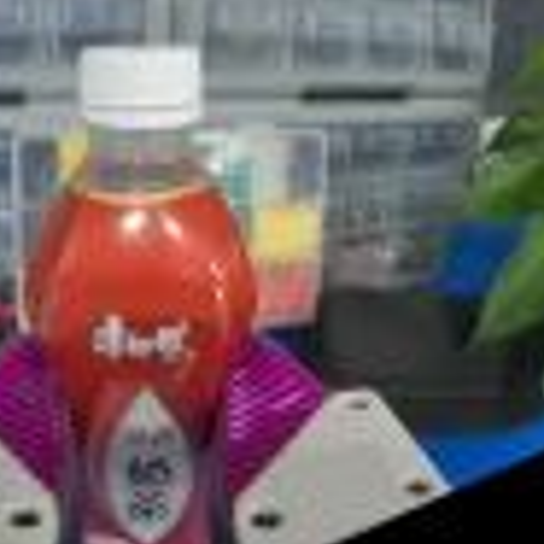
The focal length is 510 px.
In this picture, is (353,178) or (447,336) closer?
(447,336)

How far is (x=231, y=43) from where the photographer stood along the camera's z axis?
309mm

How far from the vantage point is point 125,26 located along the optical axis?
27.8cm

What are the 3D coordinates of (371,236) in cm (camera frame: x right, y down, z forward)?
(8.6, -2.6, 44.1)

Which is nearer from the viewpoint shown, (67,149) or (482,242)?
(67,149)

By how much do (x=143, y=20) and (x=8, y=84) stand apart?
9.6 cm

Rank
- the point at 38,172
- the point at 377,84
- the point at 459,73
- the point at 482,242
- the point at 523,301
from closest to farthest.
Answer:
1. the point at 38,172
2. the point at 523,301
3. the point at 377,84
4. the point at 459,73
5. the point at 482,242

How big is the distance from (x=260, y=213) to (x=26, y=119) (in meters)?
0.161

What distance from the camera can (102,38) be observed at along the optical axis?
0.906 feet

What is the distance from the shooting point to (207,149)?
300 millimetres

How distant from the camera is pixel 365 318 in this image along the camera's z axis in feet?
1.149

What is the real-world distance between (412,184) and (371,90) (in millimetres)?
101

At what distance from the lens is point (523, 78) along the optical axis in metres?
0.374

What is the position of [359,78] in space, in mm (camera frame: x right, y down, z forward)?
(70, -137, 358)

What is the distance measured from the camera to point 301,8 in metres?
0.314

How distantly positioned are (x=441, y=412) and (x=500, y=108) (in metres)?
0.484

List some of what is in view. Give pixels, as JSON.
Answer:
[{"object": "bottle", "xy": [143, 283]}]

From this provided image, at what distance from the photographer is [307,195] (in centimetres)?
33.4
